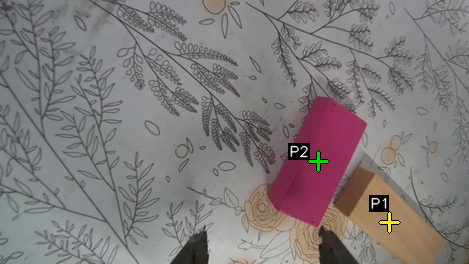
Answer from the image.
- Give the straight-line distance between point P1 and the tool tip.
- about 93 millimeters
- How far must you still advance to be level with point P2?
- about 30 millimeters
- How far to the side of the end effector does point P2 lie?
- right: 31 millimeters
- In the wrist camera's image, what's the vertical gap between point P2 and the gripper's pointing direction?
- up: 16 millimeters
